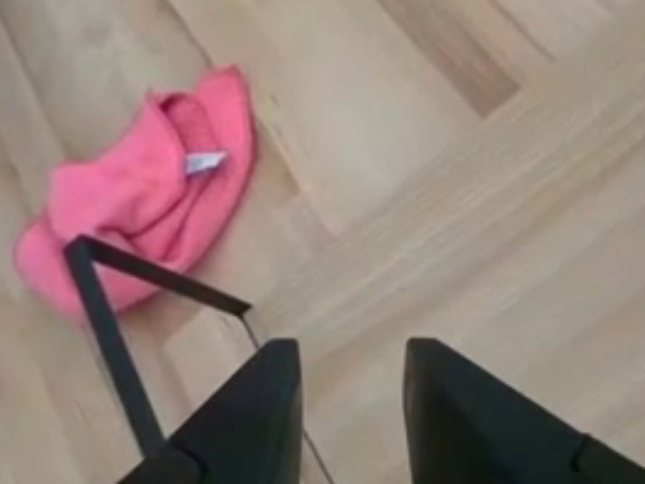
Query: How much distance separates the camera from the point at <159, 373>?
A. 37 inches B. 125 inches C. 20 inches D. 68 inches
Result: C.
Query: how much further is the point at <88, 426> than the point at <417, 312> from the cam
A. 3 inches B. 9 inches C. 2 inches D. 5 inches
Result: D.
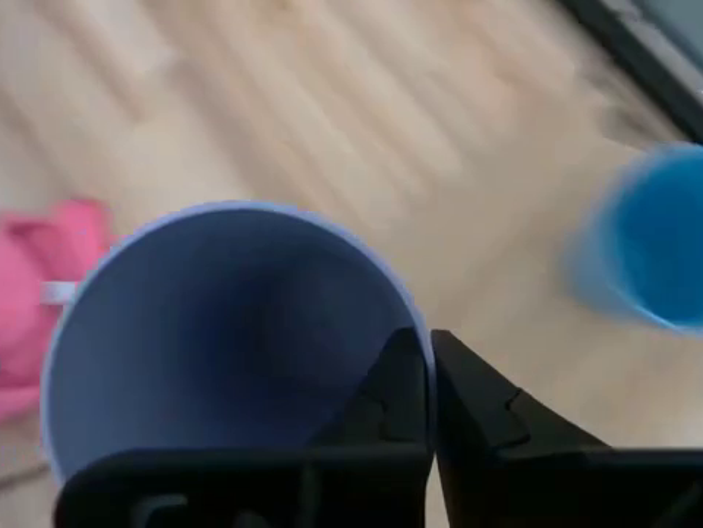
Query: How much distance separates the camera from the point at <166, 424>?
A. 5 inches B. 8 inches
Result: A.
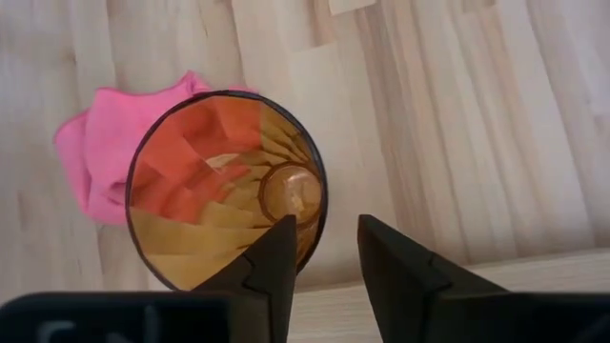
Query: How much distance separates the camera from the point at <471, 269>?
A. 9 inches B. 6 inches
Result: A.
